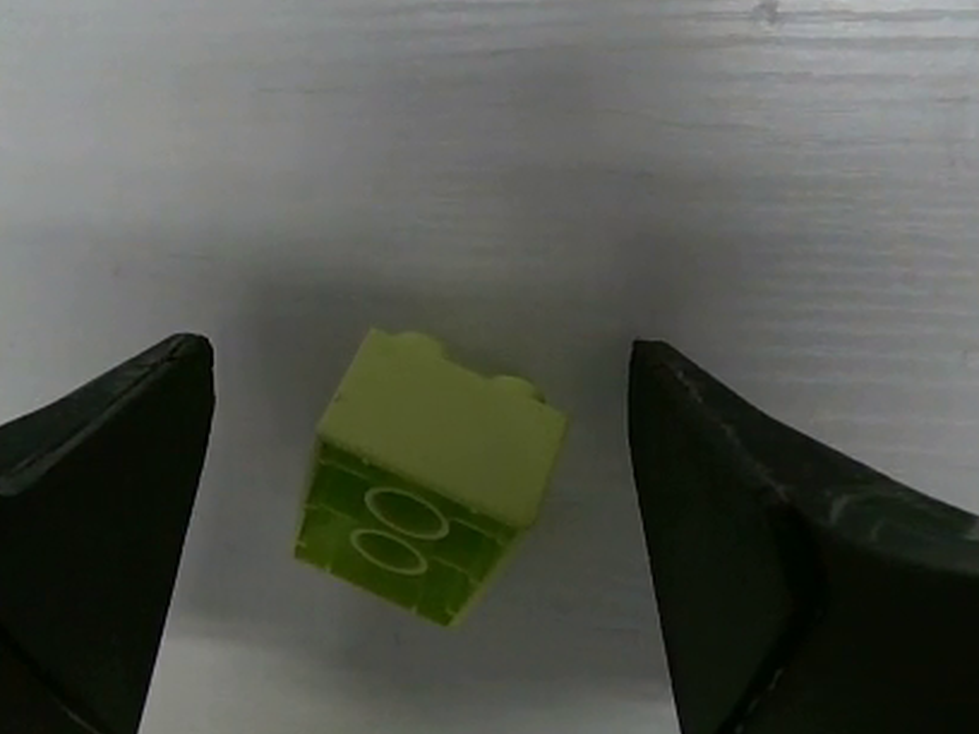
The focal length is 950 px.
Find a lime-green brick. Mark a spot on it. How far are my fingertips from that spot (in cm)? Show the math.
Where the fingertips would meet: pixel (415, 357), depth ≈ 14.9 cm
Lime-green brick: pixel (433, 464), depth ≈ 12.6 cm
Ahead = object depth − fingertip depth = 12.6 − 14.9 = -2.3 cm
Right of the fingertips ≈ 0.3 cm
Down from the fingertips ≈ 1.2 cm
Straight-line distance = √(ahead² + right² + down²) = √((-2.3)² + 0.3² + 1.2²) = 2.6 cm
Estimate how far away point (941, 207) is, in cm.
13.9
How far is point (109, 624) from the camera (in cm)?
10.6
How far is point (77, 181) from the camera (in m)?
0.162
